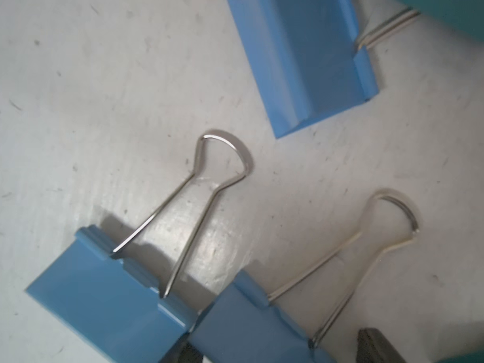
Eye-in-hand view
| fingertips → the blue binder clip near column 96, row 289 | 62 millimetres |
